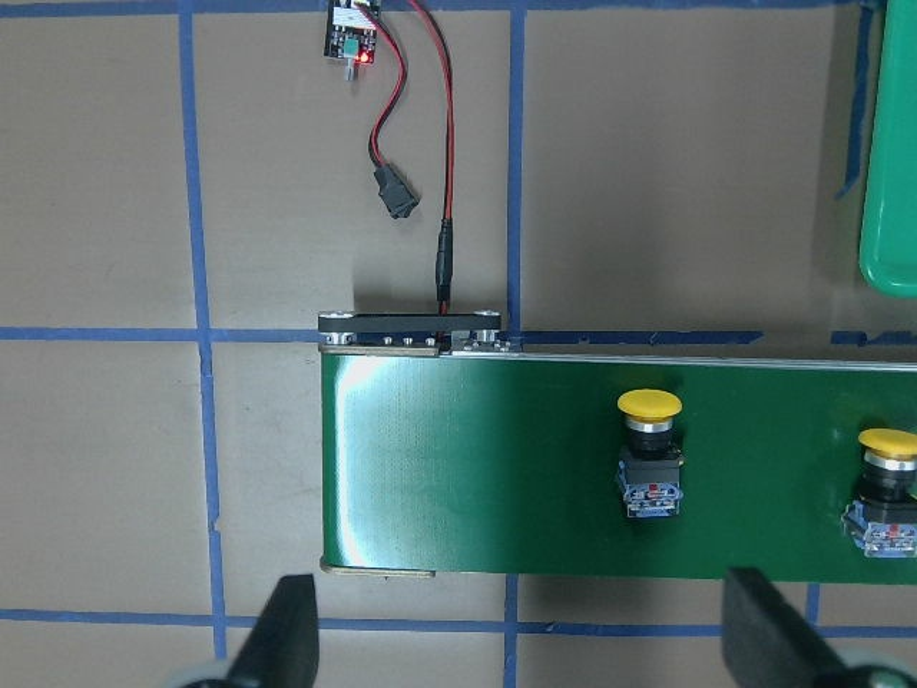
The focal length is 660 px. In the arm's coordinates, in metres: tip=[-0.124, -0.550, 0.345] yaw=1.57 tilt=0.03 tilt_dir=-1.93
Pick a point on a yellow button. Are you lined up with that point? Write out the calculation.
Yellow button: at (645, 404)
Spot straight below the gripper: (495, 389)
Gap right in the image ≈ 0.094 m
Gap up in the image ≈ -0.009 m
Image right, in the arm's axes = (cos(yaw), sin(yaw)) = (cos(1.57), sin(1.57)) = (0.001, 1.000)
Image up, in the arm's axes = (-sin(yaw), cos(yaw)) = (-1.000, 0.001)
Move = gap right × image right + gap up × image up = 0.094 × (0.001, 1.000) + (-0.009) × (-1.000, 0.001) = (0.009, 0.094) m
Goal = tip + move = (-0.124, -0.550) + (0.009, 0.094) = (-0.115, -0.456) m
Distance to move = √(0.009² + 0.094²) = 0.094 m
Lined up (within 0.02 m)? 0.094 ≥ 0.02, so no
